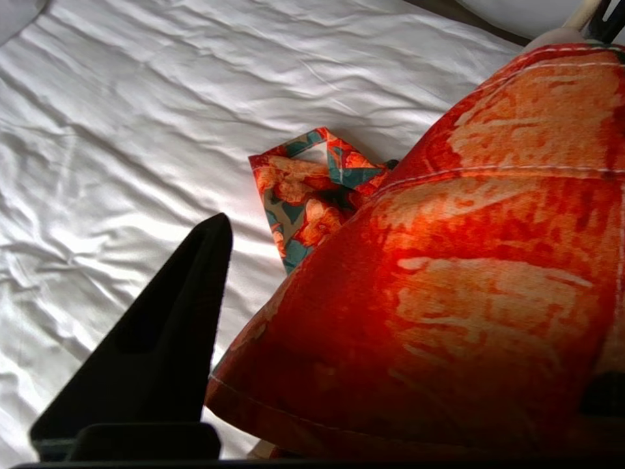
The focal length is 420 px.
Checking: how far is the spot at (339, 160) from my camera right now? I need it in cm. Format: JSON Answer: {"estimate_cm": 45.1}
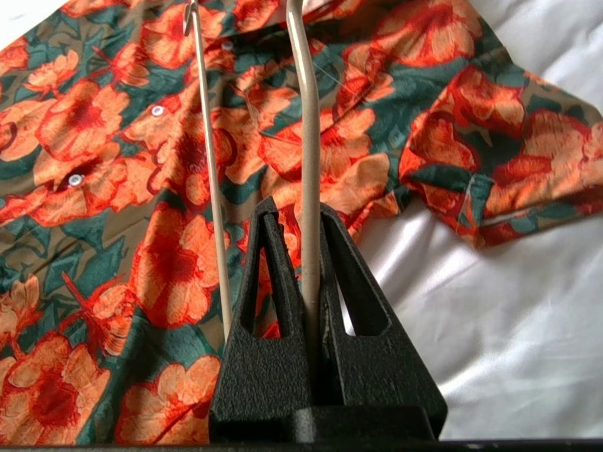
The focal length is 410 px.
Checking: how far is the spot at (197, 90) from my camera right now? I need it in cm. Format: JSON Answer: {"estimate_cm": 38.9}
